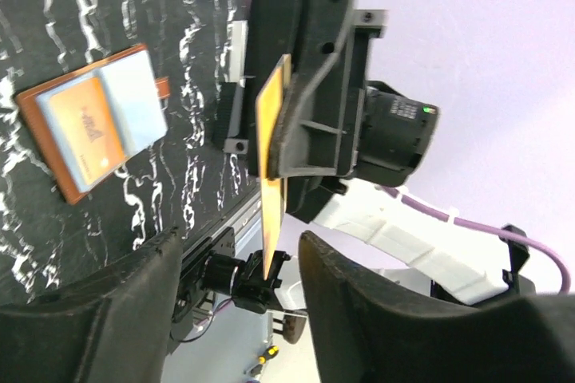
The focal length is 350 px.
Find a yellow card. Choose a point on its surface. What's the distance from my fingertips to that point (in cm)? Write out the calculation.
Where the fingertips would meet: at (238, 236), depth ~ 14.9 cm
Yellow card: at (79, 104), depth ~ 30.2 cm
Forward = object depth - fingertip depth = 30.2 - 14.9 = 15.3 cm
Right of the fingertips ~ -14.2 cm
Down from the fingertips ~ -9.8 cm
Straight-line distance = sqrt(forward**2 + right**2 + down**2) = sqrt(15.3**2 + (-14.2)**2 + (-9.8)**2) = 23.1 cm
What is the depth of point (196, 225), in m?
0.539
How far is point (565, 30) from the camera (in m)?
0.482
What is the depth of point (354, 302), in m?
0.072
